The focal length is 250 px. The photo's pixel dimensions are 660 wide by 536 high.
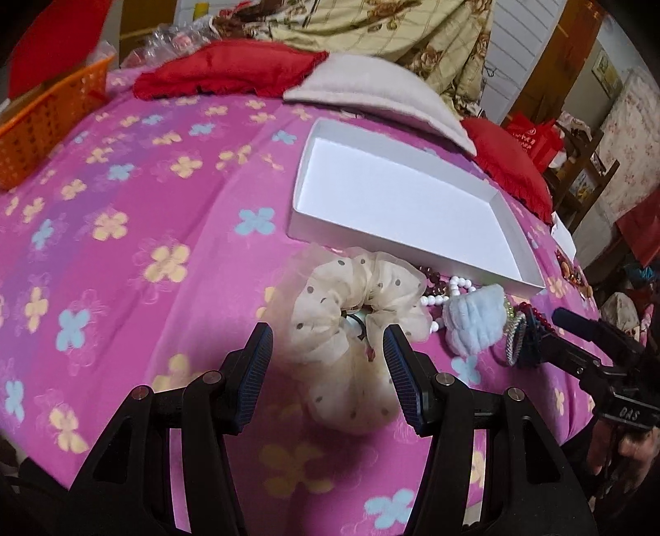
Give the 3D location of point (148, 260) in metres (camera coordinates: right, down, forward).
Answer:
(-0.141, -0.007, 0.165)

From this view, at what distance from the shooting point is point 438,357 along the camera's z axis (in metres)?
0.188

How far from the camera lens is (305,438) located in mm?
132

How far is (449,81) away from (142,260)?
3.941ft

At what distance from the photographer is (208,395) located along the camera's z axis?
6.5cm

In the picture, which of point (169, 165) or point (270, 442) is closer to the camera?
point (270, 442)

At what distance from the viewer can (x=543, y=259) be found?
13.35 inches

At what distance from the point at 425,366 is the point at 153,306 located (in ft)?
0.563

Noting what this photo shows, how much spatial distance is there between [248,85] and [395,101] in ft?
0.946

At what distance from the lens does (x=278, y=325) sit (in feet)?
0.473

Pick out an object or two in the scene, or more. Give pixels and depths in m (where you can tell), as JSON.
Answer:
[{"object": "cream scrunchie", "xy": [354, 325]}, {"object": "flowered pink cloth", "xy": [123, 205], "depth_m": 0.185}]

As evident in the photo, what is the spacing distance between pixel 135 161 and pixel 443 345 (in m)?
0.385

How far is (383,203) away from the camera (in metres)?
0.281

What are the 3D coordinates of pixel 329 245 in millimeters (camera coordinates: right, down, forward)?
(3, -22, 221)

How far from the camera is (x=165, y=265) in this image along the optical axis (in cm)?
16.8

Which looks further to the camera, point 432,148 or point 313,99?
point 432,148

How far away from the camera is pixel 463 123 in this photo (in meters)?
0.573

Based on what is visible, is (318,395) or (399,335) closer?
(399,335)
